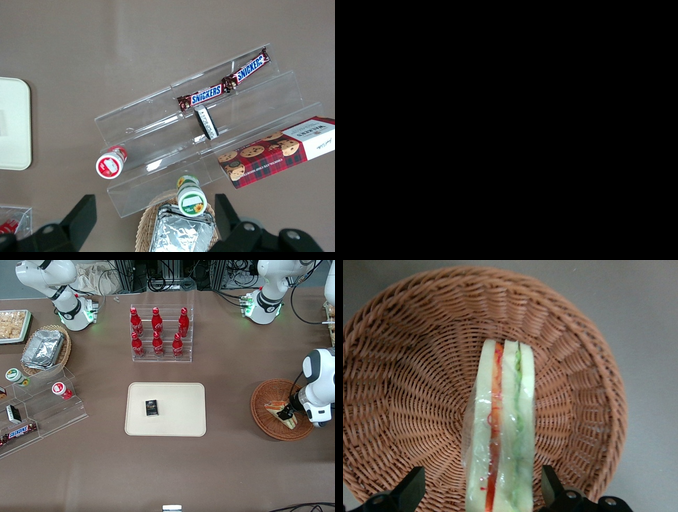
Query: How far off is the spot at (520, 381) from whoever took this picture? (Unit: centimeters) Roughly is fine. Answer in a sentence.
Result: It's about 18 cm away.
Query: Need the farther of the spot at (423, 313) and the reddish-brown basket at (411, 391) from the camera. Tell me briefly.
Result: Farther: the reddish-brown basket at (411, 391)
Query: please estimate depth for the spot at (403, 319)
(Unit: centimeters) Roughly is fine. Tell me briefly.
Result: Around 19 cm.
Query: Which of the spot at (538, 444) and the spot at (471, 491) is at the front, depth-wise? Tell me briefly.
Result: The spot at (471, 491), I think.
